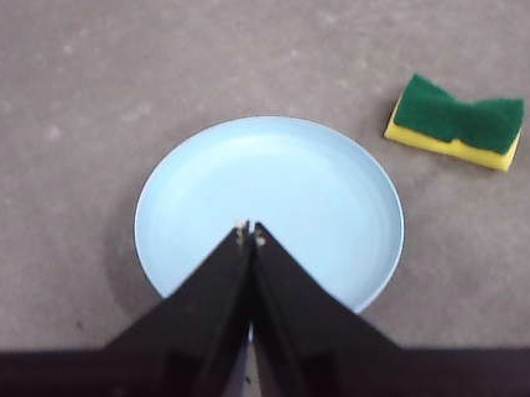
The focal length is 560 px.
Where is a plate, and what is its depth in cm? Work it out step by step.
Position in the image: (287, 173)
Edges: (139, 200), (403, 220)
Size in the image = √((403 − 139)² + (220 − 200)²) = 265 px
True size ≈ 20.3 cm
Distance = focal length × true size / size in the image = 560 × 20.3 / 265 = 42.9 cm
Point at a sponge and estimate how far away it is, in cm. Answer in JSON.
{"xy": [478, 132], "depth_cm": 46.6}
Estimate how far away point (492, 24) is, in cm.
62.1
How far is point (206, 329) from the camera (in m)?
0.084
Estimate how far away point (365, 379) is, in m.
0.053
